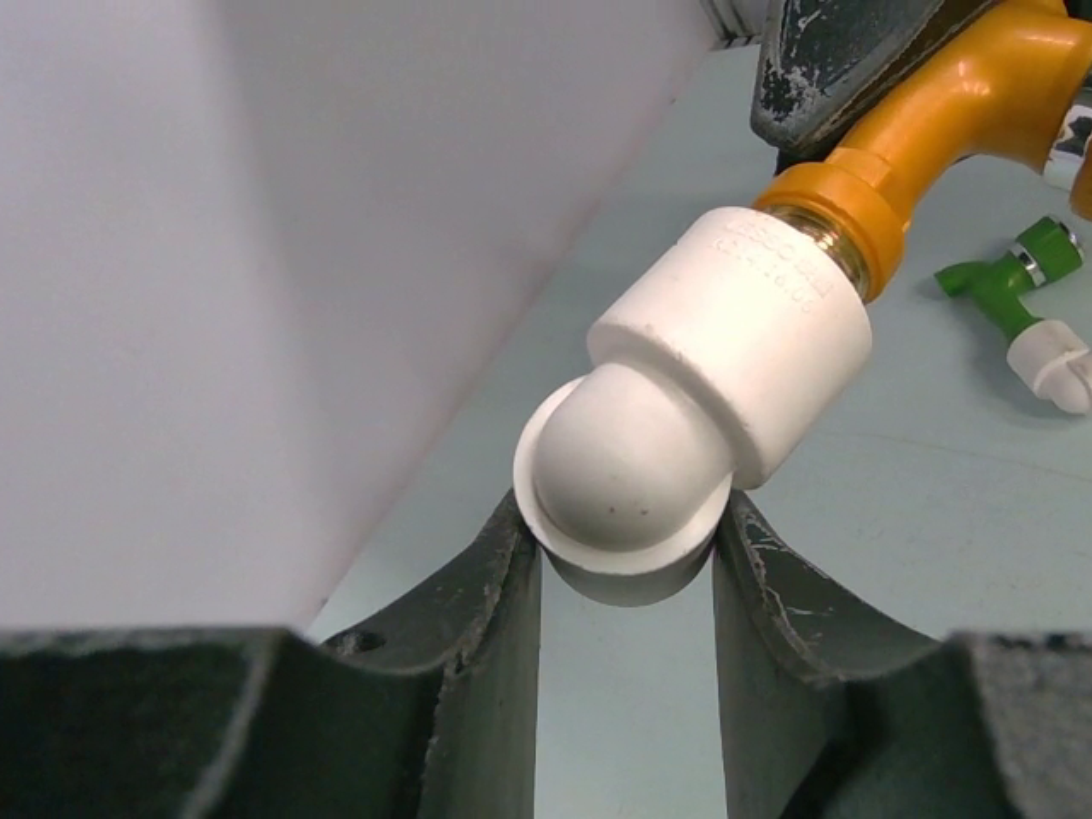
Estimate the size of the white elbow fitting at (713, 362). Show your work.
Physical size ≈ 6.1 cm
Edges: (552, 563), (812, 240)
Apparent size = √((812 - 552)² + (563 - 240)²) = 415 px
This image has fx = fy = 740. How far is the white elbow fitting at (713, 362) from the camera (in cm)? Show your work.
Distance from the camera = focal length · physical size / apparent size = 740 · 6.1 / 415 = 10.9 cm
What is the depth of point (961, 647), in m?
0.040
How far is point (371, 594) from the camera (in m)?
0.670
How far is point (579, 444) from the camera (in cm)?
10.3
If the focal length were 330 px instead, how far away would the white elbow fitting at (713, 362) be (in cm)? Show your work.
Distance from the camera = focal length · physical size / apparent size = 330 · 6.1 / 415 = 4.9 cm
